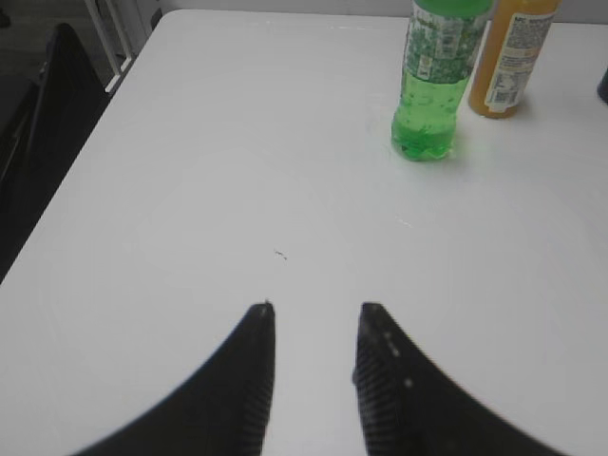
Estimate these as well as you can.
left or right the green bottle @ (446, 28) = right
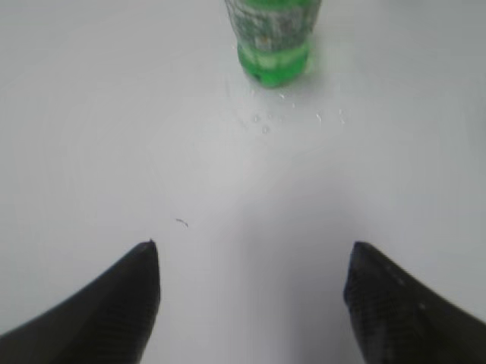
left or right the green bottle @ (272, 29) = right
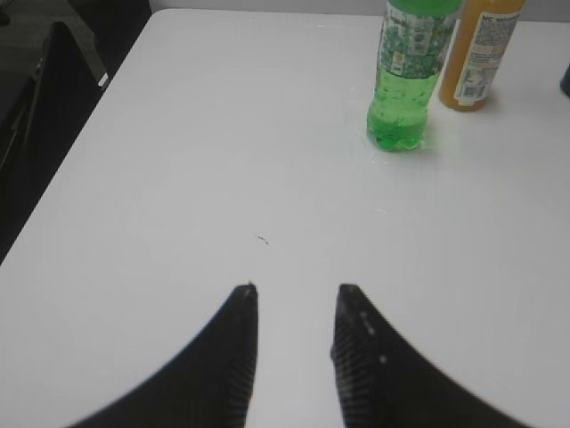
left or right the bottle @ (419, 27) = right
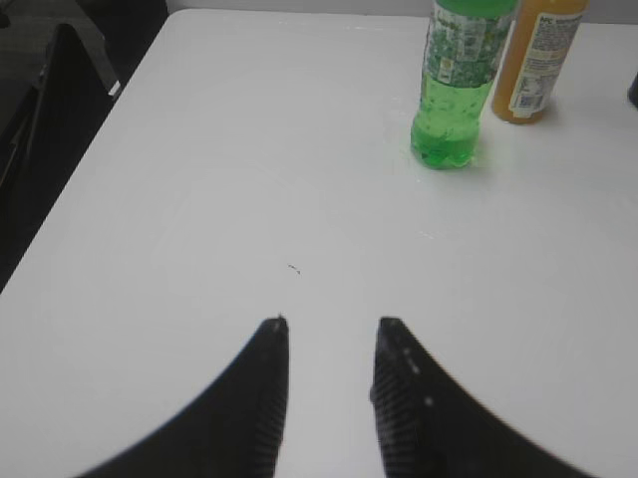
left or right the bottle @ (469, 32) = right
